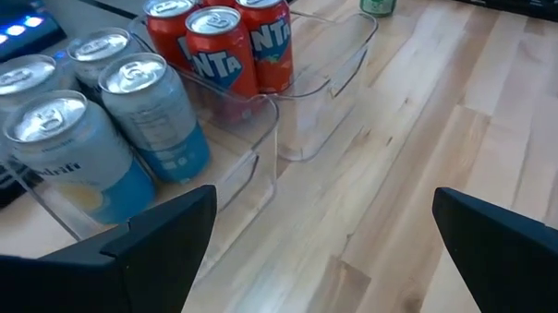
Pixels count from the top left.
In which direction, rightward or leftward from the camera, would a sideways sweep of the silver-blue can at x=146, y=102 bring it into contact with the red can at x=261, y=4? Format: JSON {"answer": "rightward"}
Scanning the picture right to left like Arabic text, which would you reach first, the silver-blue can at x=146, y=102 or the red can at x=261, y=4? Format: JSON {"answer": "the red can"}
